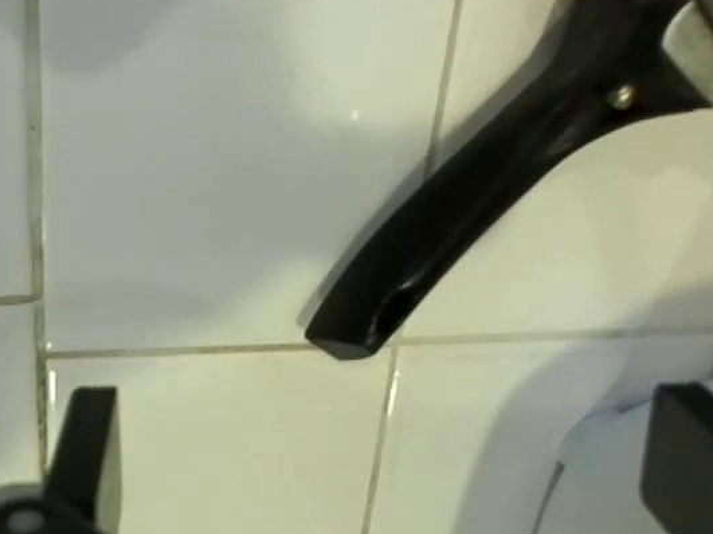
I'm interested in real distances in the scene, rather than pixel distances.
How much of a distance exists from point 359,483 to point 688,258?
12.0 cm

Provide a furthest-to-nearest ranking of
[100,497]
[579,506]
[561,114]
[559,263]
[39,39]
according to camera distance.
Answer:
[579,506] → [559,263] → [561,114] → [39,39] → [100,497]

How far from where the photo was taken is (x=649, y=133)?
0.289m

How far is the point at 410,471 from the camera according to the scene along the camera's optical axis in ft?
1.046

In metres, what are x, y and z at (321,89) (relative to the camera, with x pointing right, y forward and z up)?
(-0.009, 0.251, 0.045)

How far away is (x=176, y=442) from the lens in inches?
11.25

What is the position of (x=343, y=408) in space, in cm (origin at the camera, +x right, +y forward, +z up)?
(-0.4, 29.9, -4.3)

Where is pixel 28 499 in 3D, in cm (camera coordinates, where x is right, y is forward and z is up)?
(-3.9, 11.4, -2.8)

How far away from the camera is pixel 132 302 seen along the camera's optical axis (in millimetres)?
260

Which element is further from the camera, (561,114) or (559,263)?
(559,263)

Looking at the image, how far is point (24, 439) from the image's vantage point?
0.879 feet

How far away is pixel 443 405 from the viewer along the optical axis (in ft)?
1.020

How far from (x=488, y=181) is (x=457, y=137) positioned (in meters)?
0.024

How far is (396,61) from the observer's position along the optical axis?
0.255 m

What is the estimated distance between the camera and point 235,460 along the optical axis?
11.64 inches

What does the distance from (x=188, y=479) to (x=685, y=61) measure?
0.175 m

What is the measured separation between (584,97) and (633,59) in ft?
0.044

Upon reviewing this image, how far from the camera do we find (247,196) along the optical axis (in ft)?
0.846

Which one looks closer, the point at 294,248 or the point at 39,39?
the point at 39,39

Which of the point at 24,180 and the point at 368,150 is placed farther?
the point at 368,150

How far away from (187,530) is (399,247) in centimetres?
11.6

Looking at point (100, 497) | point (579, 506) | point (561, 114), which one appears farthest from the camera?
point (579, 506)

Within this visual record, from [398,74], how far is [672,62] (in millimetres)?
64
